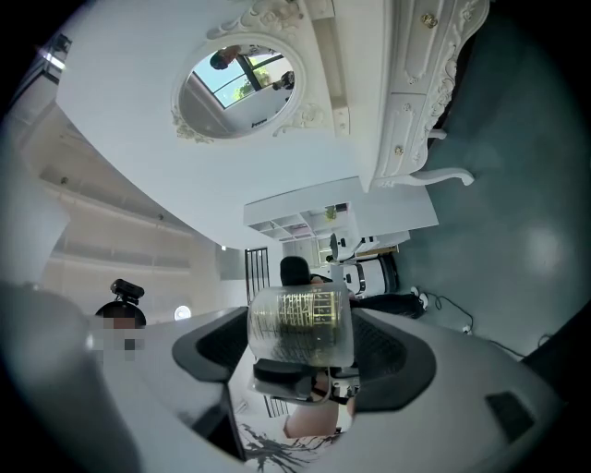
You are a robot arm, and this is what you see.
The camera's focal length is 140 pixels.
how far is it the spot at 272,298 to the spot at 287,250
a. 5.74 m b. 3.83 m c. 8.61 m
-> b.
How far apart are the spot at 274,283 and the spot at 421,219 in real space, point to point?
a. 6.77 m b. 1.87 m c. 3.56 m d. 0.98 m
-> c.
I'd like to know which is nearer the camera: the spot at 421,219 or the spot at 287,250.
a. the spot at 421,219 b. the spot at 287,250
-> a.
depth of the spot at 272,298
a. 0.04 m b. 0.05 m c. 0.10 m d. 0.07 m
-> c.
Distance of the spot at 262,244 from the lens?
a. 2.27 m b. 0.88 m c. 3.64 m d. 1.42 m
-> c.
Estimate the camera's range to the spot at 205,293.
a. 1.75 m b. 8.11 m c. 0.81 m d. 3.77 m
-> d.
